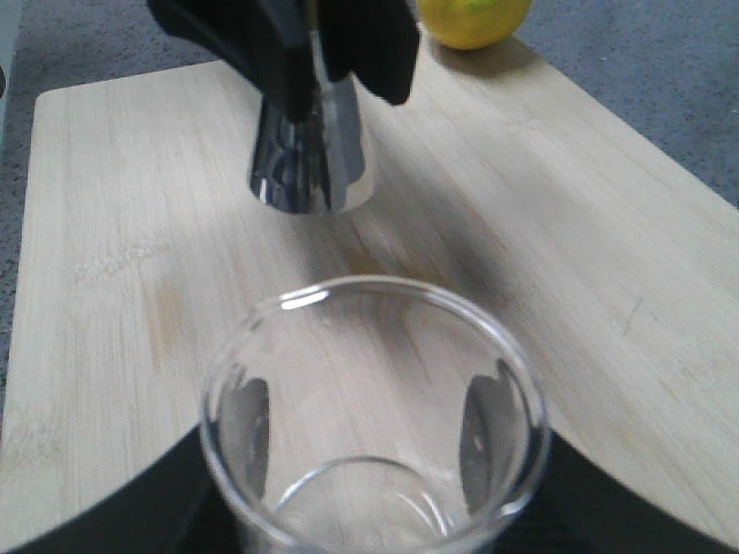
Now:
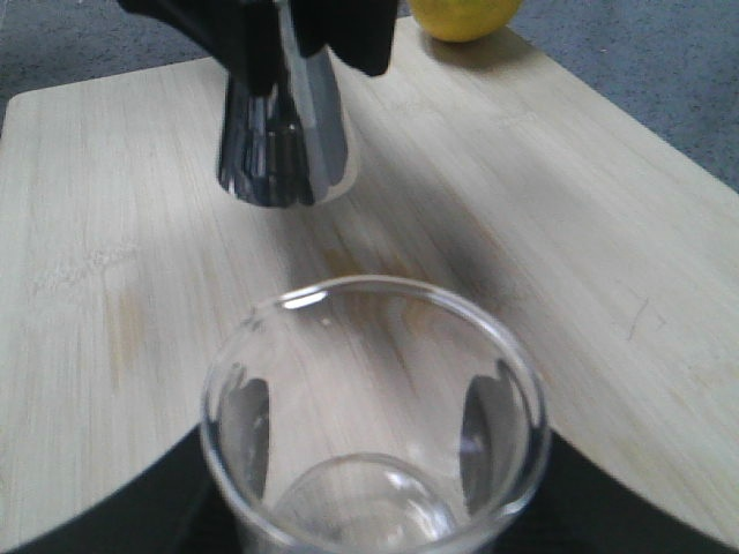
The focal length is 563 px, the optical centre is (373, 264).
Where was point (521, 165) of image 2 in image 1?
[526, 170]
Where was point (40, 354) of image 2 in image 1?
[86, 340]
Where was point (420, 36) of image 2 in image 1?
[429, 42]
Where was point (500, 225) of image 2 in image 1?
[507, 227]
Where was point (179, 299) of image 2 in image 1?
[211, 291]
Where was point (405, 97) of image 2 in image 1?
[417, 103]
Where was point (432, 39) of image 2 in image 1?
[441, 46]
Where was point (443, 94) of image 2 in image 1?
[453, 100]
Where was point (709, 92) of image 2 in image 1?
[703, 102]
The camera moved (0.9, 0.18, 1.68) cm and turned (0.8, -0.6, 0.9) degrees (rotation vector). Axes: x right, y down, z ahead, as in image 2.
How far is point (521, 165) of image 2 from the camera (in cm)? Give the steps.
Match in image 1: (526, 170)
Lens distortion: small
With the camera's turn undone = (526, 170) rotated by (-0.8, 0.6, -0.9) degrees = (531, 175)
Parallax in x = 531 - 521 = 10 px
Pixels from centre = 531 - 373 = 158 px
Depth = (focal length * move right - pixels from centre * move ahead) / parallax = (563 * 0.9 - 158 * 1.68) / 10 = (506.7 - 265.44) / 10 = 241.26 / 10 = 24.1 cm
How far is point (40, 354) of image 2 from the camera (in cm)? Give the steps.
Match in image 1: (86, 340)
Lens distortion: small
With the camera's turn undone = (86, 340) rotated by (-0.8, 0.6, -0.9) degrees = (94, 352)
Parallax in x = 94 - 40 = 54 px
Pixels from centre = 94 - 373 = -279 px
Depth = (focal length * move right - pixels from centre * move ahead) / parallax = (563 * 0.9 - (-279) * 1.68) / 54 = (506.7 - (-468.72)) / 54 = 975.42 / 54 = 18.1 cm
